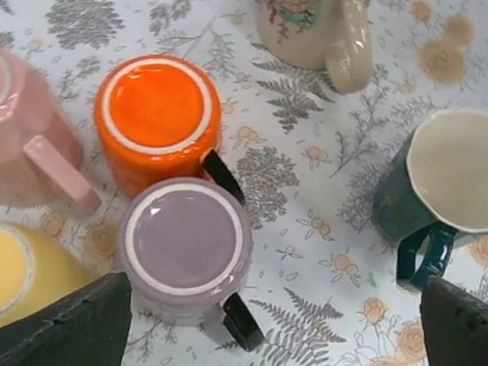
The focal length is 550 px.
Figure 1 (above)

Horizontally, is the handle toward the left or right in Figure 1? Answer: left
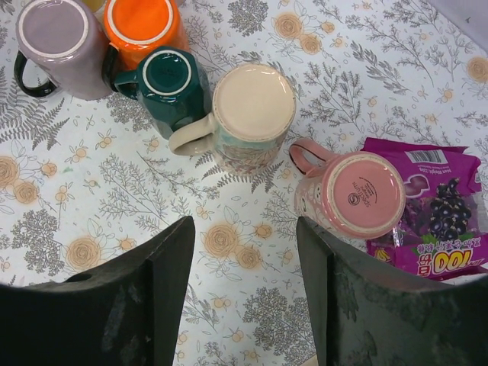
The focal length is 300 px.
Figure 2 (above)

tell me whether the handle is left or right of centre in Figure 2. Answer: left
